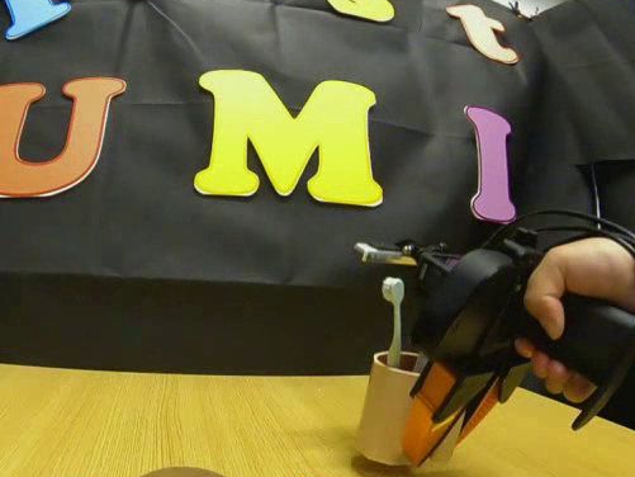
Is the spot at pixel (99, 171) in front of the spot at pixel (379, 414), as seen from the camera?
No.
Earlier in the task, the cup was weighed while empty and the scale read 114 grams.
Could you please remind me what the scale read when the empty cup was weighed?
The scale read 114 grams.
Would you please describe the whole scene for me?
A person's hand holds a black gripper with orange fingers beside a pale cup on a light wooden table, and a toothbrush stands in the cup. Behind the table hangs a black backdrop decorated with large colourful letters, including an orange U and a yellow M.
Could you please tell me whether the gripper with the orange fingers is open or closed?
At least partly open.
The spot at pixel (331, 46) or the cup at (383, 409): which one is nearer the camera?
The cup at (383, 409).
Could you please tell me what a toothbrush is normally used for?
A toothbrush is normally used for cleaning teeth.
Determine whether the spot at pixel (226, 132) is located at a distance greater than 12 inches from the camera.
Yes.
